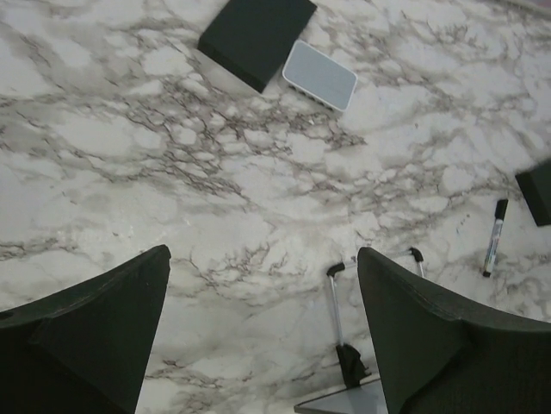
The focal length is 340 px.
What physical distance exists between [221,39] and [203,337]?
35.8 cm

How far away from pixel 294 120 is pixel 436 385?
418 mm

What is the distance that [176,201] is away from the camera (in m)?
0.391

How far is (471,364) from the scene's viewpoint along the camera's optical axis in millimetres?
63

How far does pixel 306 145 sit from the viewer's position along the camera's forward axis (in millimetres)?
461

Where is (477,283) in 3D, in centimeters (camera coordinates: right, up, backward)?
(30.9, -11.2, -51.9)

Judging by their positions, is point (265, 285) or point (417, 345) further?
point (265, 285)

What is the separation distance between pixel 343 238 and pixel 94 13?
41.3 cm

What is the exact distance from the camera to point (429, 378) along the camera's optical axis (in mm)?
81

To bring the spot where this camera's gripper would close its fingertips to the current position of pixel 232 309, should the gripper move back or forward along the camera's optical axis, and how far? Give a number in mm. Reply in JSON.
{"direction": "forward", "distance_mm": 241}

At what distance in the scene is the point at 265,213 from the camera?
424 mm

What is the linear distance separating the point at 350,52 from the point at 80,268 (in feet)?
1.542

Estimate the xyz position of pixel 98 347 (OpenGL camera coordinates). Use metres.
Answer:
(-0.048, -0.036, -0.089)

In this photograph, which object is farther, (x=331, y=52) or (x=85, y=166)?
(x=331, y=52)

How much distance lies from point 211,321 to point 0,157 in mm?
277

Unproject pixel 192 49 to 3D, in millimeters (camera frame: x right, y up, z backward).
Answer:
(-110, 207, -430)

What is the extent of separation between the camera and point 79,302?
3.31 inches

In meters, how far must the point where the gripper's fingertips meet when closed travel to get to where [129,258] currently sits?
0.267

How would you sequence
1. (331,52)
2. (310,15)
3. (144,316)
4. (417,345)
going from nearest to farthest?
(417,345), (144,316), (310,15), (331,52)

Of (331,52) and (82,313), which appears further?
(331,52)

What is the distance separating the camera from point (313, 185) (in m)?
0.454

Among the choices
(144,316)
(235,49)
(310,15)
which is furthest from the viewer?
(310,15)

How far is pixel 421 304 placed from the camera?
0.277ft

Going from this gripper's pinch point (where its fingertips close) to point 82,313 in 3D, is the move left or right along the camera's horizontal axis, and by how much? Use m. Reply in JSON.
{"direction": "left", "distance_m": 0.041}

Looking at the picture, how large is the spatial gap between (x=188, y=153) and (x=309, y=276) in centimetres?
21.2

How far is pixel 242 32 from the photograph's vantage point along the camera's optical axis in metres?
0.429

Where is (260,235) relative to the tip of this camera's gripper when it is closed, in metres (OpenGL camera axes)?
(-0.015, -0.011, -0.268)
